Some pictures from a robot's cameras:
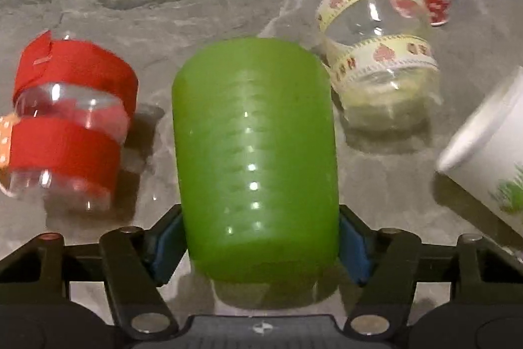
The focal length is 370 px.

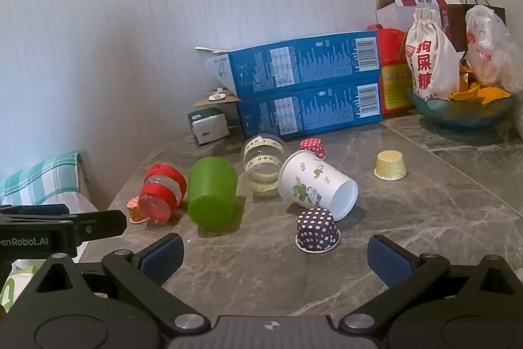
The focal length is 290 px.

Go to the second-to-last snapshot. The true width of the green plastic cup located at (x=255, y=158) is 2.3 inches.
